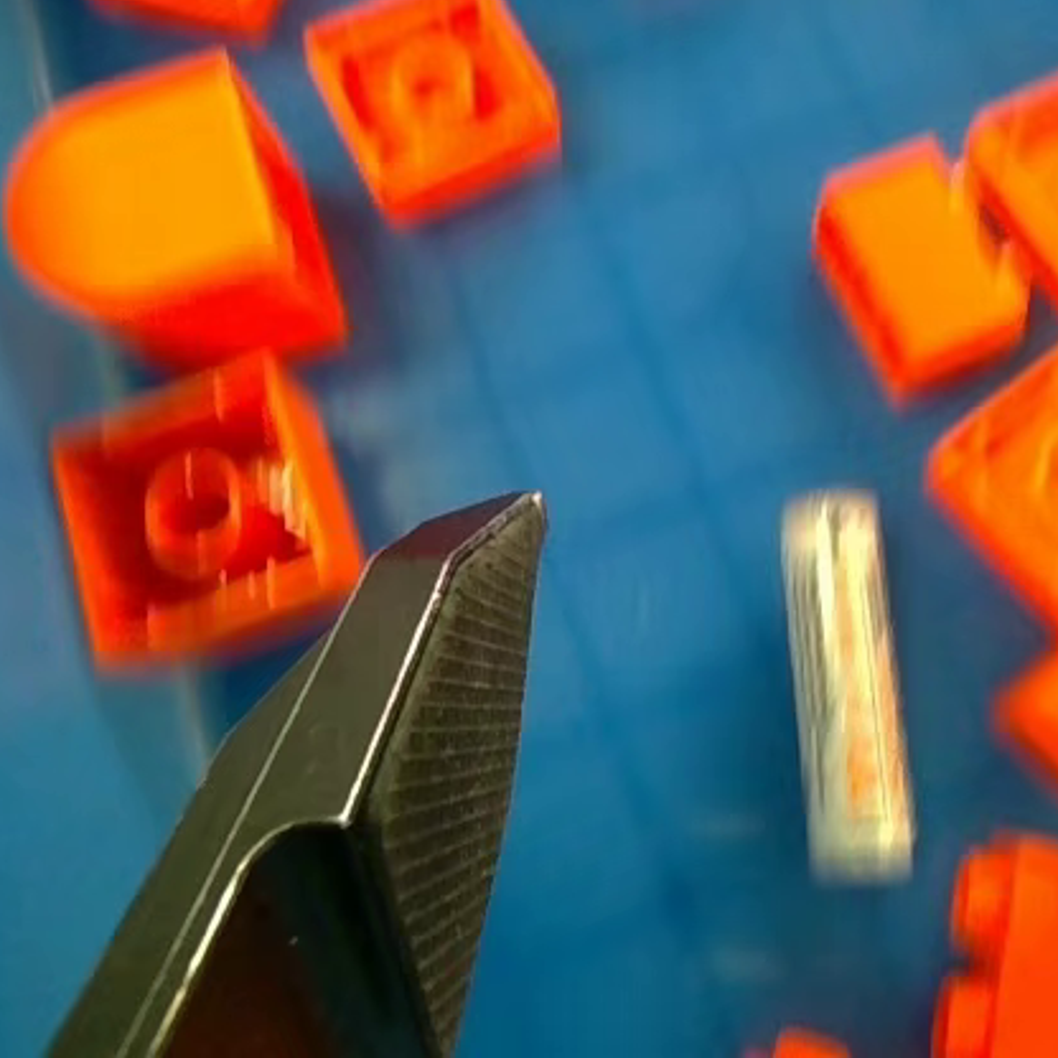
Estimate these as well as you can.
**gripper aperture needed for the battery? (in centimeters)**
1.5 cm

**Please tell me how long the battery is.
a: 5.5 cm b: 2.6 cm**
a: 5.5 cm

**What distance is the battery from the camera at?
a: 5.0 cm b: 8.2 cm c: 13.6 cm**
c: 13.6 cm

